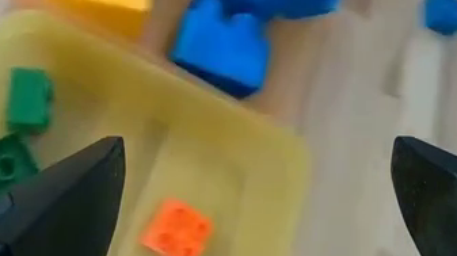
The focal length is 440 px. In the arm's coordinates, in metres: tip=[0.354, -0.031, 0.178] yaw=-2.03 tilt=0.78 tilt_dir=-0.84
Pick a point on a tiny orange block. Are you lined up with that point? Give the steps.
Tiny orange block: at (175, 236)
Where the gripper would land if lowered vertically: (135, 215)
Gap right in the picture ≈ 0.022 m
Gap up in the picture ≈ -0.014 m
Picture right, in the arm's axes = (cos(yaw), sin(yaw)) = (cos(-2.03), sin(-2.03)) = (-0.443, -0.896)
Picture up, in the arm's axes = (-sin(yaw), cos(yaw)) = (0.896, -0.443)
Move = gap right × picture right + gap up × picture up = 0.022 × (-0.443, -0.896) + (-0.014) × (0.896, -0.443) = (-0.022, -0.014) m
Goal = tip + move = (0.354, -0.031) + (-0.022, -0.014) = (0.332, -0.045) m
Distance to move = √((-0.022)² + (-0.014)²) = 0.026 m
Lined up (within 0.02 m)? 0.026 ≥ 0.02, so no
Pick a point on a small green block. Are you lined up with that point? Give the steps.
Small green block: at (0, 164)
Where the gripper would land if lowered vertically: (135, 215)
Gap right in the picture ≈ -0.079 m
Gap up in the picture ≈ 0.022 m
Picture right, in the arm's axes = (cos(yaw), sin(yaw)) = (cos(-2.03), sin(-2.03)) = (-0.443, -0.896)
Picture up, in the arm's axes = (-sin(yaw), cos(yaw)) = (0.896, -0.443)
Move = gap right × picture right + gap up × picture up = -0.079 × (-0.443, -0.896) + 0.022 × (0.896, -0.443) = (0.055, 0.061) m
Goal = tip + move = (0.354, -0.031) + (0.055, 0.061) = (0.409, 0.030) m
Distance to move = √(0.055² + 0.061²) = 0.082 m
Lined up (within 0.02 m)? 0.082 ≥ 0.02, so no
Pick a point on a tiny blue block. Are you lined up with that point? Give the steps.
Tiny blue block: at (221, 46)
Where the gripper would land if lowered vertically: (135, 215)
Gap right in the picture ≈ 0.046 m
Gap up in the picture ≈ 0.108 m
Picture right, in the arm's axes = (cos(yaw), sin(yaw)) = (cos(-2.03), sin(-2.03)) = (-0.443, -0.896)
Picture up, in the arm's axes = (-sin(yaw), cos(yaw)) = (0.896, -0.443)
Move = gap right × picture right + gap up × picture up = 0.046 × (-0.443, -0.896) + 0.108 × (0.896, -0.443) = (0.076, -0.089) m
Goal = tip + move = (0.354, -0.031) + (0.076, -0.089) = (0.430, -0.120) m
Distance to move = √(0.076² + (-0.089)²) = 0.117 m
Lined up (within 0.02 m)? 0.117 ≥ 0.02, so no
